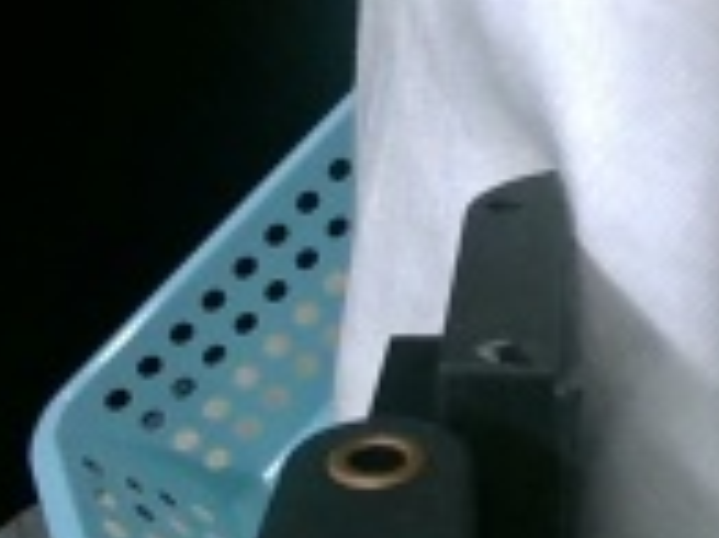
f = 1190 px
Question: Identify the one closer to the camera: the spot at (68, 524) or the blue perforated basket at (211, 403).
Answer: the spot at (68, 524)

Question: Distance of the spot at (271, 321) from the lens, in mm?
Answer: 427 mm

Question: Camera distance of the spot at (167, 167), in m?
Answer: 1.061 m

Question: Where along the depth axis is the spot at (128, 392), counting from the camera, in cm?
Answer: 42.0 cm

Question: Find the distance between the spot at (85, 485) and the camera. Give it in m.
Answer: 0.390 m

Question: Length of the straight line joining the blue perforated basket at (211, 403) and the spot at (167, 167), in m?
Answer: 0.652 m

